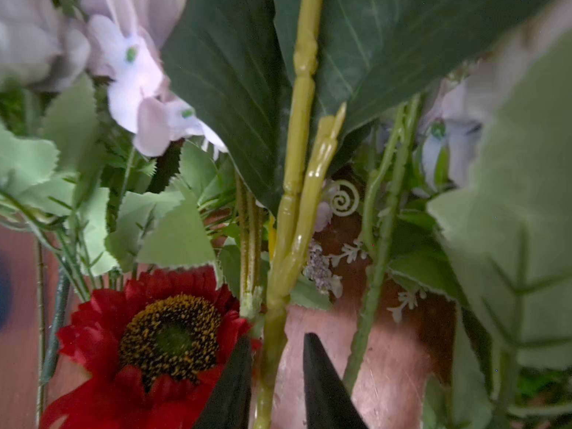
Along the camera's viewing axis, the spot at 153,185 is 13.2 cm out.
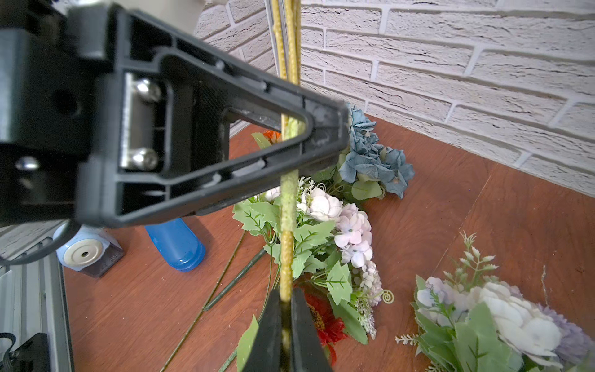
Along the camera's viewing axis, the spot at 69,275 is 39.5 cm out.
